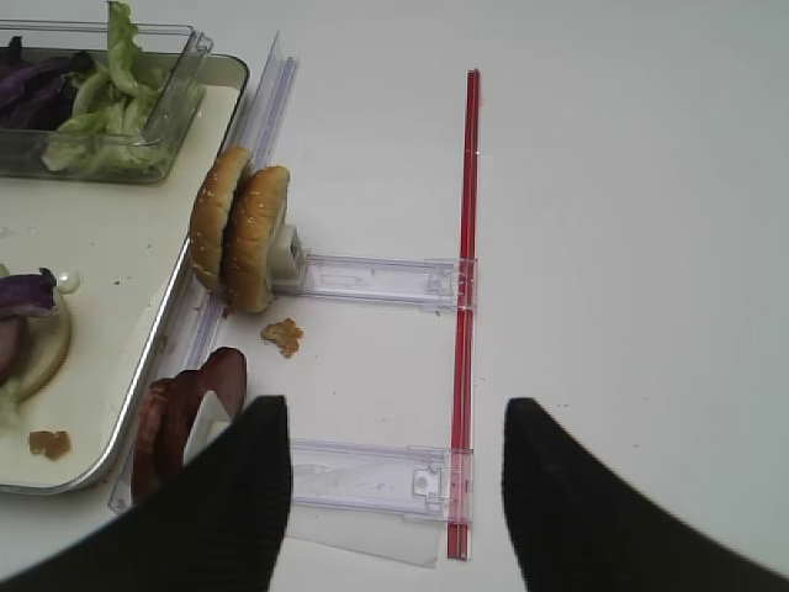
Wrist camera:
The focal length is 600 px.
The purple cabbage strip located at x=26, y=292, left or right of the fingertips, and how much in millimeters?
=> Left: 211 millimetres
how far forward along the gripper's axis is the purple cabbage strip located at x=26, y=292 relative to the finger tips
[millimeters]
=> About 223 millimetres
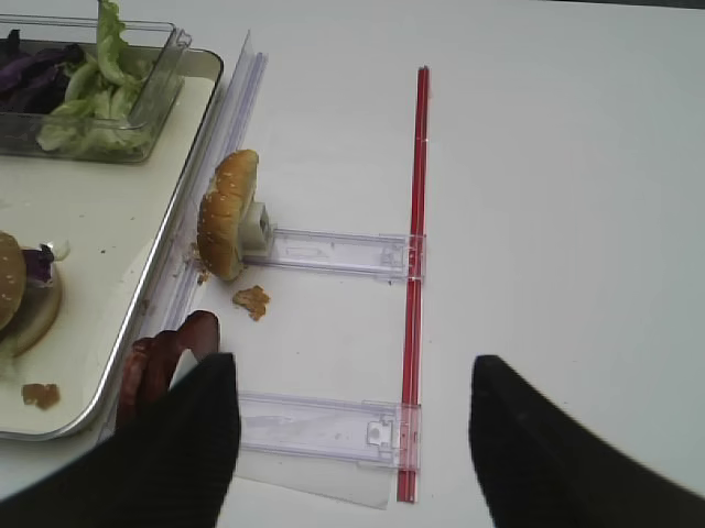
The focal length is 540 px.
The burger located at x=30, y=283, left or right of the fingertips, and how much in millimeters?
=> Left: 207 millimetres
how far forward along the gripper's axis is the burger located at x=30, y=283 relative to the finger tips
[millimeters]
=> About 217 millimetres
